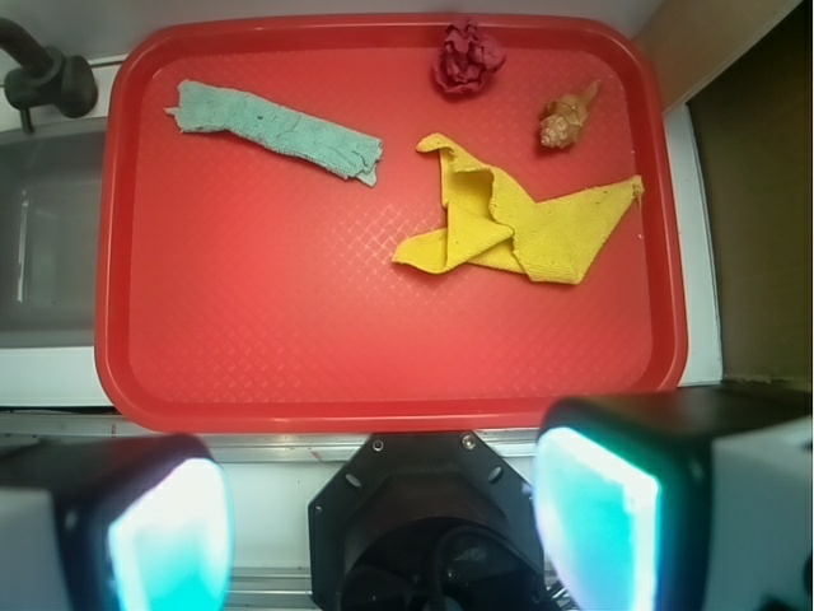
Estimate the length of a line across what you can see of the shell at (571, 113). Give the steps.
Physical size ≈ 2.8 cm
Opposite edges: (548, 104), (585, 119)
Size in the image = √((585 − 548)² + (119 − 104)²) = 40 px
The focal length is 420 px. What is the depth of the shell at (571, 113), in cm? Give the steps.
Distance = focal length × physical size / size in the image = 420 × 2.8 / 40 = 29.4 cm
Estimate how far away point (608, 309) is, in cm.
29.6
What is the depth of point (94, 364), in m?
0.293
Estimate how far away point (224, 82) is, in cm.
30.7
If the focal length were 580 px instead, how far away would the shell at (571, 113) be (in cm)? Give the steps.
Distance = focal length × physical size / size in the image = 580 × 2.8 / 40 = 40.6 cm
